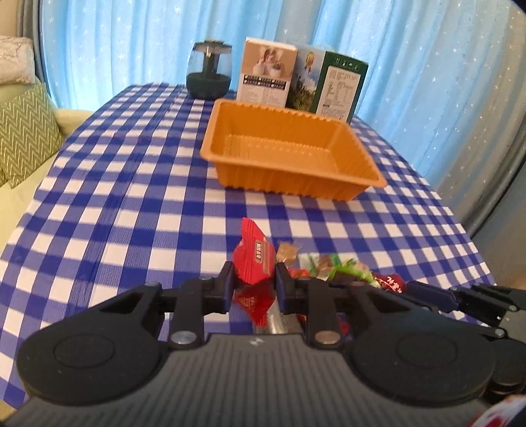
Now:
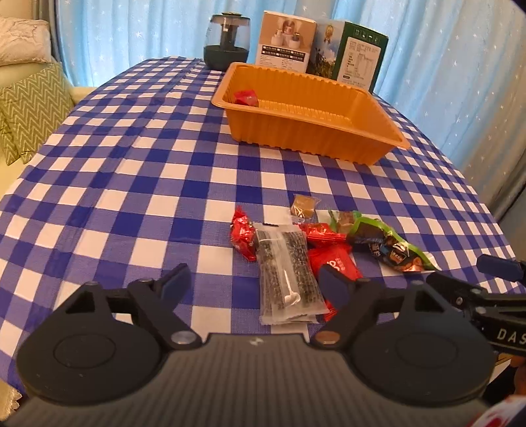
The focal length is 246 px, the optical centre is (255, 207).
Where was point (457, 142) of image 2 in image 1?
[435, 155]
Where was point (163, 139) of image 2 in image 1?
[154, 186]
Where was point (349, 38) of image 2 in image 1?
[330, 68]
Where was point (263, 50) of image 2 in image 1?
[245, 79]
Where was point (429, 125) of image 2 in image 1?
[408, 139]
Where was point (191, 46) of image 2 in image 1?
[173, 69]
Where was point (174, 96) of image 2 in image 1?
[160, 135]
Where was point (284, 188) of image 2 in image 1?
[269, 235]
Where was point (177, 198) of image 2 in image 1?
[174, 251]
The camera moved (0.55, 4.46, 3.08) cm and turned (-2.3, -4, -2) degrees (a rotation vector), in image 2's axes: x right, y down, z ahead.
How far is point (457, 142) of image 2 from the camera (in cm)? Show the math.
In image 1: (435, 155)
Lens distortion: too large to triangulate
Depth by eye ≈ 80.6 cm
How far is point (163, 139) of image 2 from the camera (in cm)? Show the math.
In image 1: (154, 186)
Lens distortion: too large to triangulate
Depth by eye ≈ 30.8 cm
